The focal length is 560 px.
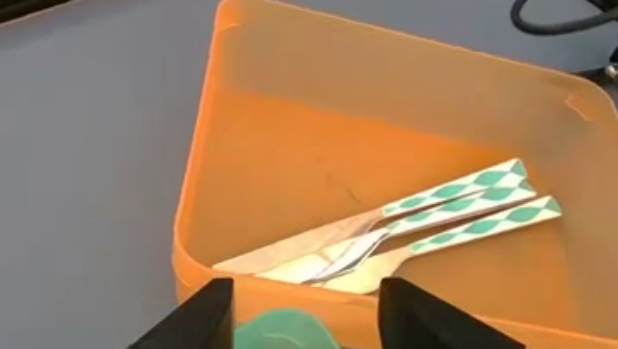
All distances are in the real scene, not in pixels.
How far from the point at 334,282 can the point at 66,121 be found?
18.3 centimetres

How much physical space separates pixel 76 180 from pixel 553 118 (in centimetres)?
30.9

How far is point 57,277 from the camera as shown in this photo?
0.868 feet

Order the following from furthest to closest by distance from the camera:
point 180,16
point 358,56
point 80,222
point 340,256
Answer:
1. point 180,16
2. point 358,56
3. point 340,256
4. point 80,222

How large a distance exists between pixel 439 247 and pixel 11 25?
31.0 cm

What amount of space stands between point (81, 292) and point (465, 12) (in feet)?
1.341

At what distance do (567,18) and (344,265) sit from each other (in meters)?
0.390

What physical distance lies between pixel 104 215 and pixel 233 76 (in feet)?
0.416

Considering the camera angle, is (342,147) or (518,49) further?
(518,49)

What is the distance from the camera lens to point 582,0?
591mm

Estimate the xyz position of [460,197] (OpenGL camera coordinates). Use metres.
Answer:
(0.095, -0.015, -0.367)

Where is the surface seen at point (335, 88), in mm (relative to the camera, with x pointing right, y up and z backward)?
(17, 56, -376)

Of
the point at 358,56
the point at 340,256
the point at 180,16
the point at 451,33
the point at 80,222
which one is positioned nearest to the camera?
the point at 80,222

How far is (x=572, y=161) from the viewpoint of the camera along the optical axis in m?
0.386

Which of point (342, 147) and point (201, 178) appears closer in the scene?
point (201, 178)

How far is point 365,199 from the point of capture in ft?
1.155

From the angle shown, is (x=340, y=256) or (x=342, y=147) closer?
(x=340, y=256)

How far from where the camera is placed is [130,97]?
13.73 inches

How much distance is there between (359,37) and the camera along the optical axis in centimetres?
34.7

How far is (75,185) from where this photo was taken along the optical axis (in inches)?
11.76

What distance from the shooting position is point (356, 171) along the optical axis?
0.365 m

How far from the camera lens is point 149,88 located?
357 millimetres

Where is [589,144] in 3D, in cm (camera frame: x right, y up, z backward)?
(17.8, 1.9, -37.7)
